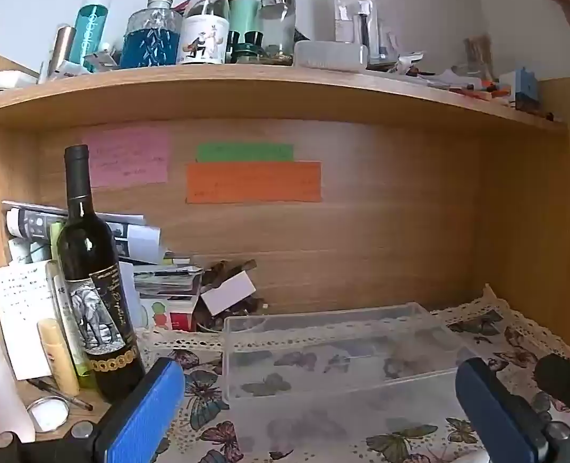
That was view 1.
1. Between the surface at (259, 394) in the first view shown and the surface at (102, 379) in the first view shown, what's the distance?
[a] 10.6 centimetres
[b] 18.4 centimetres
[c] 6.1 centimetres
b
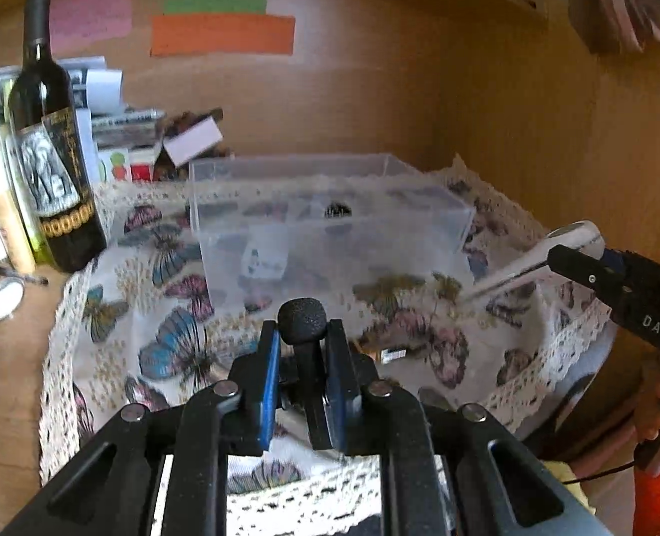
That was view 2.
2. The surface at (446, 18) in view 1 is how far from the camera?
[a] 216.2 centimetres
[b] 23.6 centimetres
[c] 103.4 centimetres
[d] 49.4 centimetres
d
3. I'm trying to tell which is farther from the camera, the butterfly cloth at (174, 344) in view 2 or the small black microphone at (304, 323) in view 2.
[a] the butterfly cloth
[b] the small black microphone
a
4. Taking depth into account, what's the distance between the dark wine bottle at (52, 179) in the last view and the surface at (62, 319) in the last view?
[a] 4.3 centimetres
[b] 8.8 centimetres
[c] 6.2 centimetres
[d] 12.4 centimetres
d
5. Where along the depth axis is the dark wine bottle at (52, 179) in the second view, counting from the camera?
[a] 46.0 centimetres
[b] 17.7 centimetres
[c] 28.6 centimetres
b
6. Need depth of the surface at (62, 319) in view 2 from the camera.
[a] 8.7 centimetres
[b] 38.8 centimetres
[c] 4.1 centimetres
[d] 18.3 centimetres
d
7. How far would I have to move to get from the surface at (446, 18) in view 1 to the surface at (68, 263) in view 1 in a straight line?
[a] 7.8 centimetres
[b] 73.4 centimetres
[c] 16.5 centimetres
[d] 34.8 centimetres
b
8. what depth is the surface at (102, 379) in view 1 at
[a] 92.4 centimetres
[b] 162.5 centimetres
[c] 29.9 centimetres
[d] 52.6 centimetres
c
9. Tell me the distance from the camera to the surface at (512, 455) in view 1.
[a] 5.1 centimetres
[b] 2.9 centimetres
a
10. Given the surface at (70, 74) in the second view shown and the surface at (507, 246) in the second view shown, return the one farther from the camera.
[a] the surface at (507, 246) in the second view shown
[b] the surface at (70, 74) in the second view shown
a
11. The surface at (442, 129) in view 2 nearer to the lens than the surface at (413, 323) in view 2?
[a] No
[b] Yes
a
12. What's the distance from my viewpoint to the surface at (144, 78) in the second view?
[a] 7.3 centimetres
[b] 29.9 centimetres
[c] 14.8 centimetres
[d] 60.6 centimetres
b
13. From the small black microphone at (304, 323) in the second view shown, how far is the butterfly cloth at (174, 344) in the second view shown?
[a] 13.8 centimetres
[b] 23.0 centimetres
a
